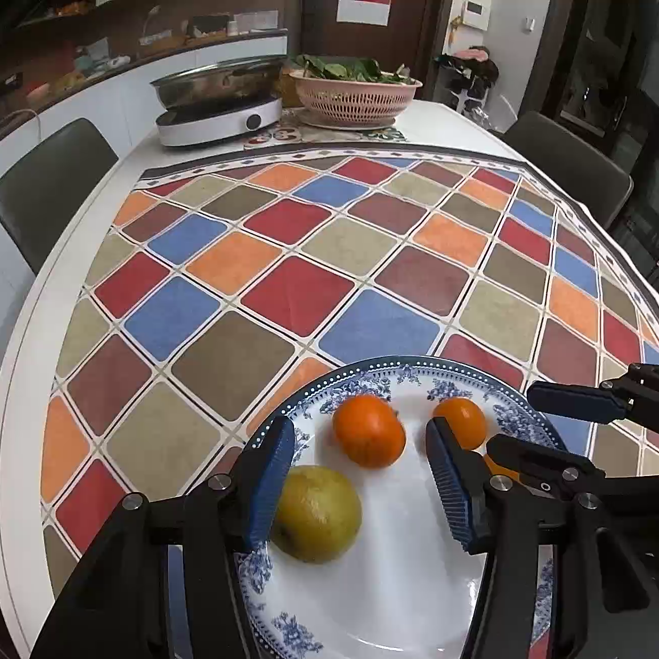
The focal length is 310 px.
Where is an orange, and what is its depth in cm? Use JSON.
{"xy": [369, 430], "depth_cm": 14.6}
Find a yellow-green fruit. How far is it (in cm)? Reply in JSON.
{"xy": [316, 512], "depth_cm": 11.3}
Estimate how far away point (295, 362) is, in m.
0.203
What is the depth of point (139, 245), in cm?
25.8
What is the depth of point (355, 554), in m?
0.138
